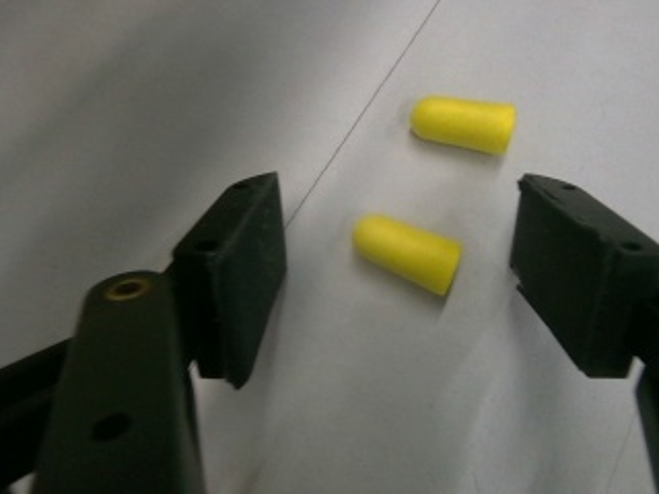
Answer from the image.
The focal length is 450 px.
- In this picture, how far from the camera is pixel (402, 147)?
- Maybe 11.5 cm.
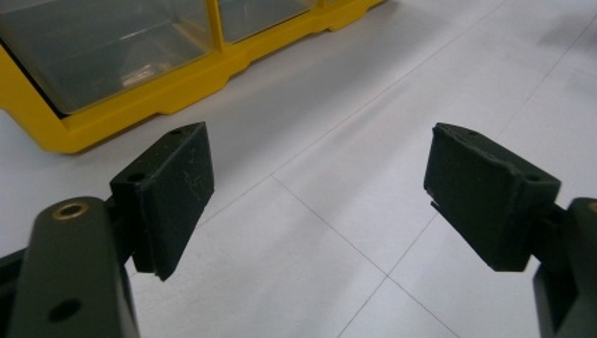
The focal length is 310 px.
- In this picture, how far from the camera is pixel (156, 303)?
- Maybe 14.6 cm.
